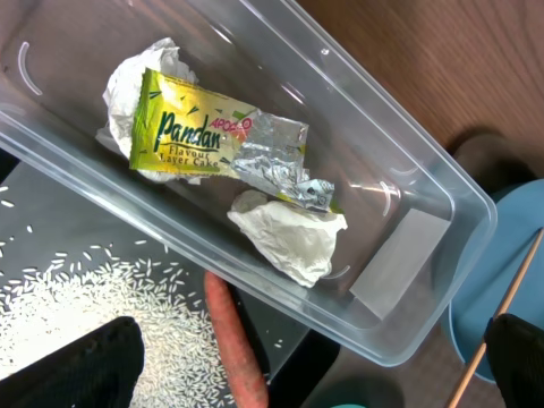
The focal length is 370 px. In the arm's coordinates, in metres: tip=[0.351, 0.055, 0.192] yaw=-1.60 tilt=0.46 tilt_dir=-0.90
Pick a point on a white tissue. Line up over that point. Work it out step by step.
White tissue: pixel (290, 231)
Going straight down, the gripper lands at: (216, 208)
Error right in the image ≈ 0.046 m
Error up in the image ≈ -0.013 m
Image right, in the arm's axes = (cos(yaw), sin(yaw)) = (cos(-1.60), sin(-1.60)) = (-0.029, -1.000)
Image up, in the arm's axes = (-sin(yaw), cos(yaw)) = (1.000, -0.029)
Move = error right * image right + error up * image up = 0.046 * (-0.029, -1.000) + (-0.013) * (1.000, -0.029) = (-0.014, -0.046) m
Target = tip + move = (0.351, 0.055) + (-0.014, -0.046) = (0.337, 0.009) m
Distance to move = sqrt((-0.014)^2 + (-0.046)^2) = 0.048 m
Already lined up (within 0.02 m)? 0.048 >= 0.02, so no
